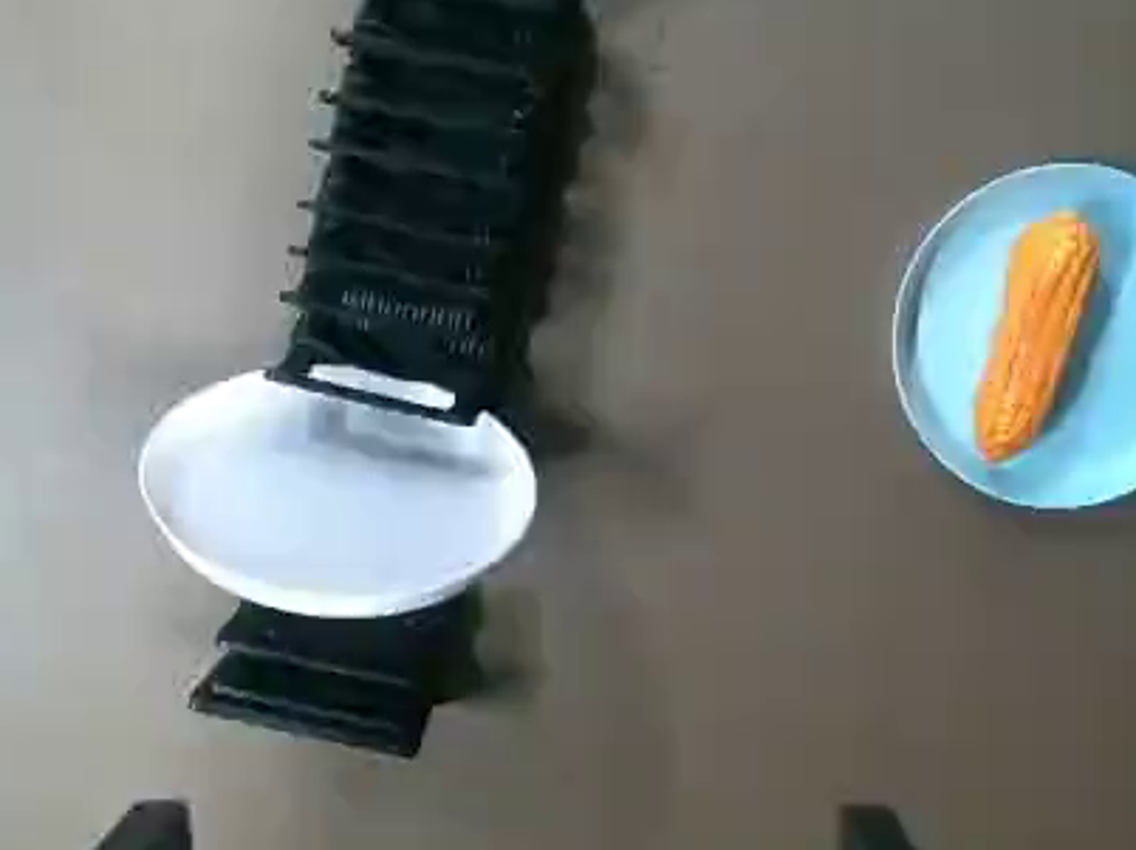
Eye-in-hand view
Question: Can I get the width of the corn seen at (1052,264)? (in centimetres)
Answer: About 3.8cm.

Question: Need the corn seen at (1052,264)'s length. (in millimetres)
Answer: About 131mm.

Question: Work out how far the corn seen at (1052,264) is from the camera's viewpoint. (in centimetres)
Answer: About 55.4cm.

